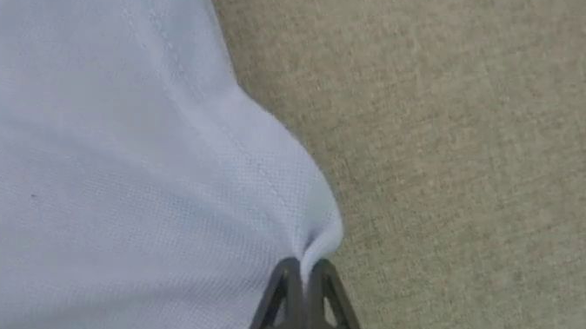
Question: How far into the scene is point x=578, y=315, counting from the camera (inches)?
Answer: 5.5 inches

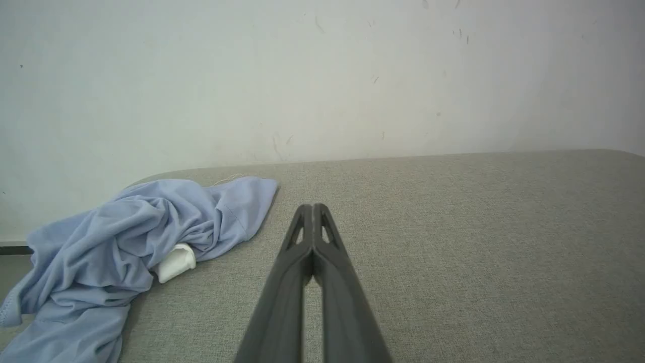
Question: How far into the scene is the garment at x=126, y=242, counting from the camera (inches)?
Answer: 9.3 inches

